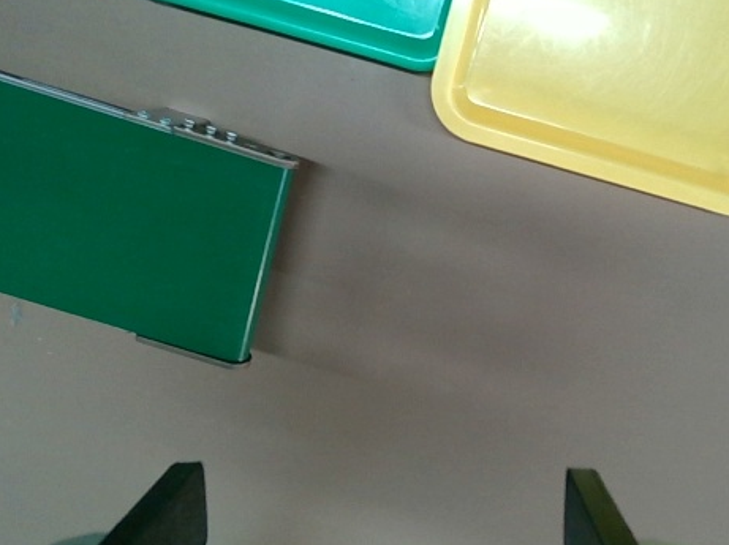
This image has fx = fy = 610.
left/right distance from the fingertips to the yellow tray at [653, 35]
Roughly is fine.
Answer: Close to 7 inches right.
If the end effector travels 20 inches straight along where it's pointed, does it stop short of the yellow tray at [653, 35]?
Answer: no
